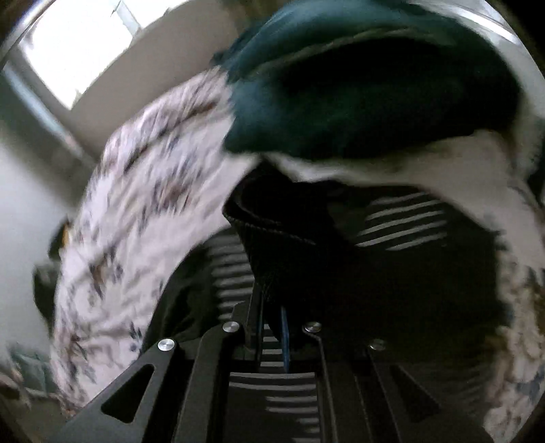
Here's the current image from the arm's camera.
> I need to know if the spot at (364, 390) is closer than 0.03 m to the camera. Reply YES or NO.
NO
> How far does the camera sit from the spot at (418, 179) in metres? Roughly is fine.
Approximately 0.18 m
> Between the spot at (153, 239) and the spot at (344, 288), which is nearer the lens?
The spot at (344, 288)
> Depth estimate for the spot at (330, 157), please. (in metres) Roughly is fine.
Approximately 0.22 m
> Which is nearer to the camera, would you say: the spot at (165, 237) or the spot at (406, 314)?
The spot at (406, 314)
